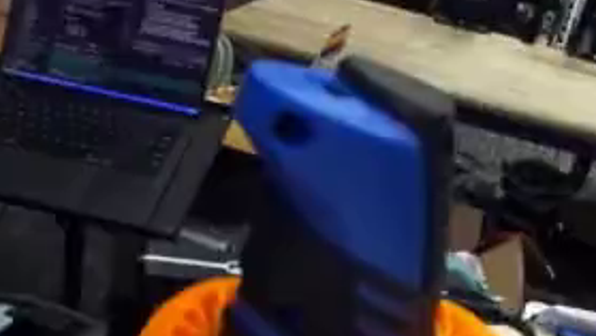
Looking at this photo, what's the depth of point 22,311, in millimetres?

~396 millimetres.

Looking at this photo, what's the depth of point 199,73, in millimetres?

~1128 millimetres.

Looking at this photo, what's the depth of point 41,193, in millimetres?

~981 millimetres.

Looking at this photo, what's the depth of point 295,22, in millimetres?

~2431 millimetres.

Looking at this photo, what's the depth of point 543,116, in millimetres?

~2002 millimetres.

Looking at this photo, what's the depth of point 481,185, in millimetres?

~2586 millimetres.

